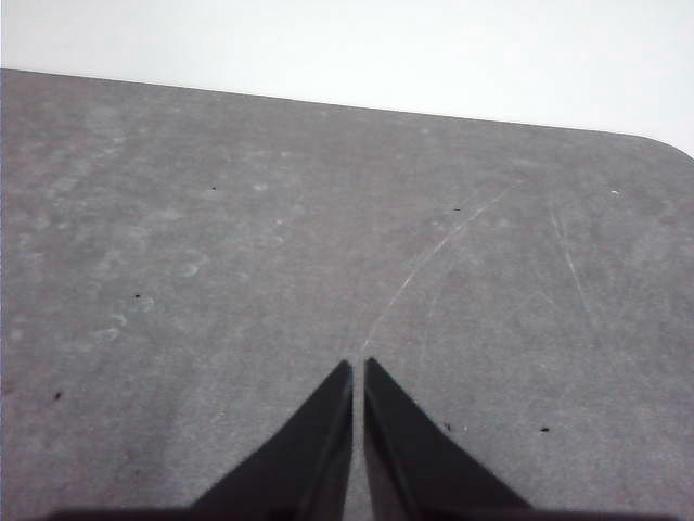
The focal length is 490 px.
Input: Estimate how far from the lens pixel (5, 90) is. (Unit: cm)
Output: 57.9 cm from the camera.
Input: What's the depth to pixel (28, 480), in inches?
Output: Close to 8.1 in.
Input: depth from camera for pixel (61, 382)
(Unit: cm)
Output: That's 24.9 cm.
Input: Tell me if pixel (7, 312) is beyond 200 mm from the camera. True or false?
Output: True
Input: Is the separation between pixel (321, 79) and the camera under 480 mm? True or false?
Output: False
